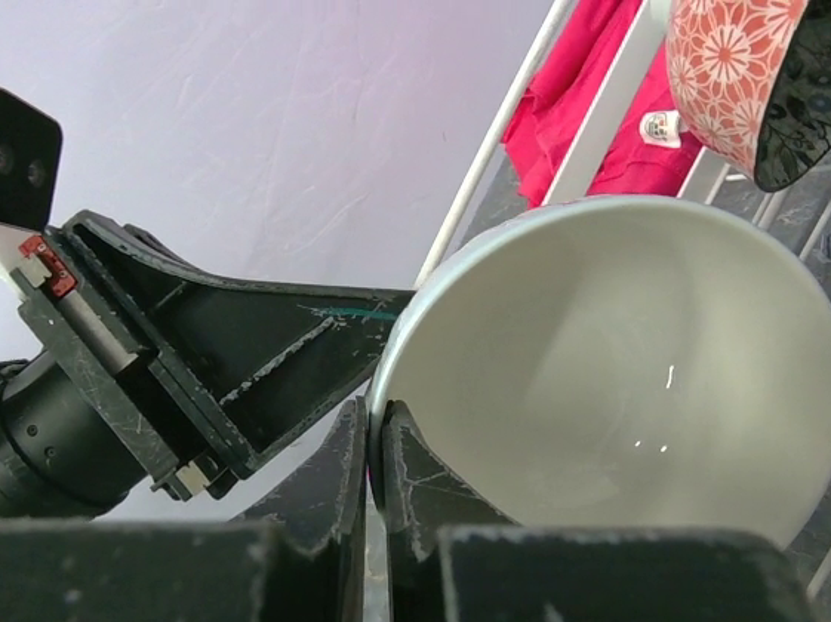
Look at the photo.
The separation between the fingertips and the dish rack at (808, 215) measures 21.4 centimetres.
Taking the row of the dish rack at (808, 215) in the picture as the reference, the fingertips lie below it.
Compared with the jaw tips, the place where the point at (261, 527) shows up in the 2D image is lower.
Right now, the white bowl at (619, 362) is 7.2 centimetres from the gripper tips.
